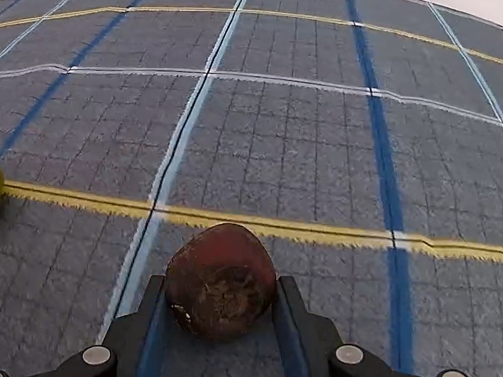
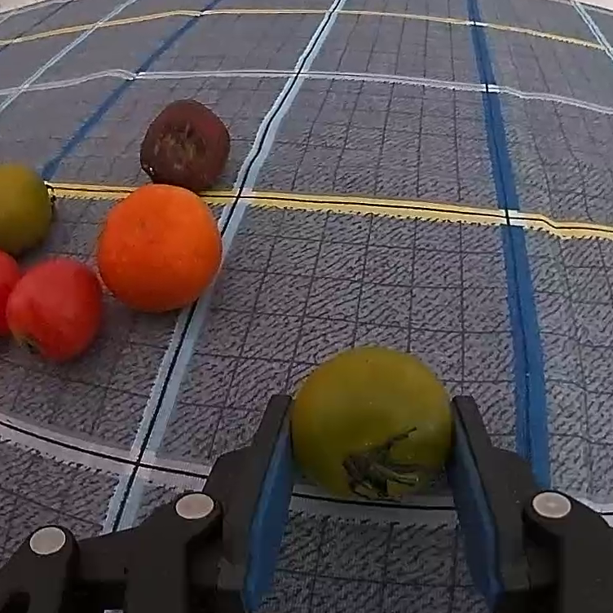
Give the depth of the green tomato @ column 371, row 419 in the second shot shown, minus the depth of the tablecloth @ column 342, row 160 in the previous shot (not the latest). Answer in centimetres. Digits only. -6.9
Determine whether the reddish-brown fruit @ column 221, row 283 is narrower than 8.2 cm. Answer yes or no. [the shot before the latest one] Yes.
